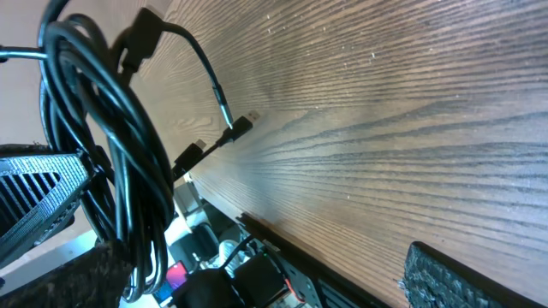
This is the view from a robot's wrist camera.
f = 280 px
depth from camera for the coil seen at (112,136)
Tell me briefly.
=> The camera is separated from the coil seen at (112,136) by 9.6 centimeters.
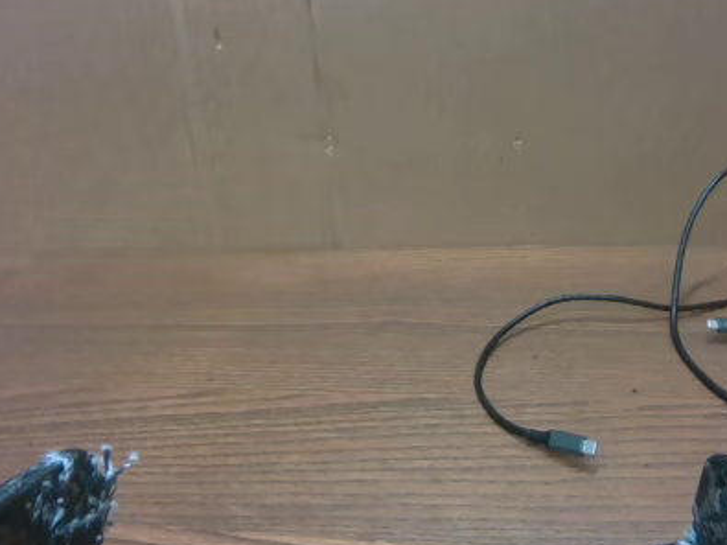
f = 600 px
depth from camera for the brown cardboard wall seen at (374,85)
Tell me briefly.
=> The camera is separated from the brown cardboard wall seen at (374,85) by 58.0 centimeters.
